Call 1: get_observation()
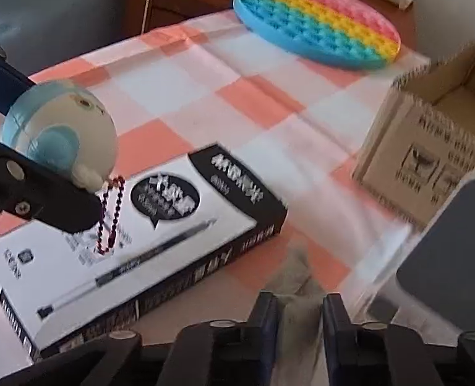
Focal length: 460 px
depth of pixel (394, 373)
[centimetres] 7.4
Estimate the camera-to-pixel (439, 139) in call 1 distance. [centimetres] 25.0
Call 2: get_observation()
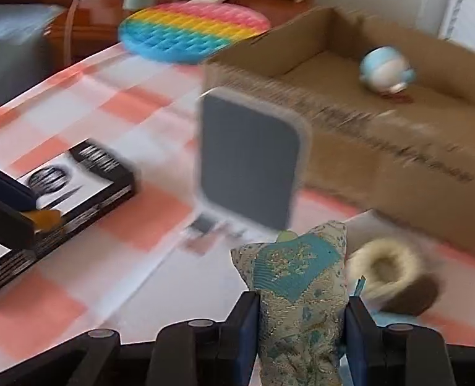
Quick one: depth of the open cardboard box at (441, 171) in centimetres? 28.2
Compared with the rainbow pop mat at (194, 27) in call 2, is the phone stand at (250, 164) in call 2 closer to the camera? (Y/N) Y
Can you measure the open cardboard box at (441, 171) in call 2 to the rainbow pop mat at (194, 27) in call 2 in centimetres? 40.4
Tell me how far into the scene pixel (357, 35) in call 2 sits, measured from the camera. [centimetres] 50.7
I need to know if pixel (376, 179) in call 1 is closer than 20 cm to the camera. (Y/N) N
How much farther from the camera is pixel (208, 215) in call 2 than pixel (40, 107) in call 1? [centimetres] 13.8
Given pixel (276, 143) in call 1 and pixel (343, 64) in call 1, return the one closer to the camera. pixel (276, 143) in call 1
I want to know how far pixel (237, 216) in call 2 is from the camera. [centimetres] 28.0
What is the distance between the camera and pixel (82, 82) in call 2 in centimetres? 47.0
